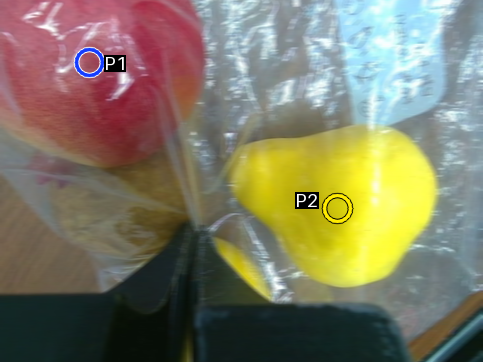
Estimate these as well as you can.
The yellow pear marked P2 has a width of 8.0cm.
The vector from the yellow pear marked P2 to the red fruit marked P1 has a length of 10.8cm.
